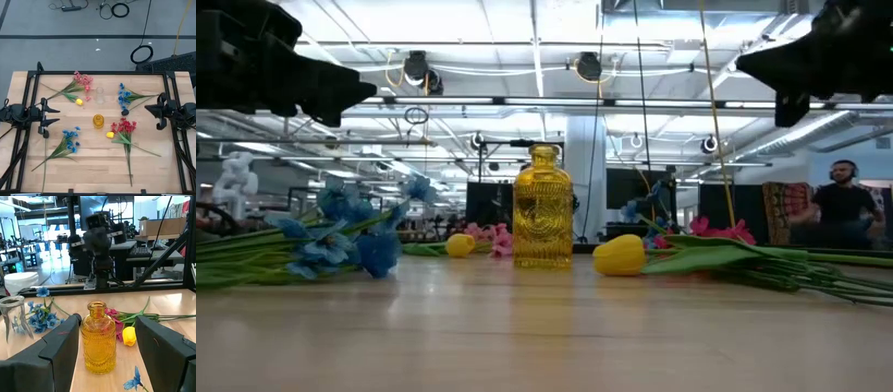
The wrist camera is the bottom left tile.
the yellow-amber vase seen at 99,340 depth estimate:
12.2 inches
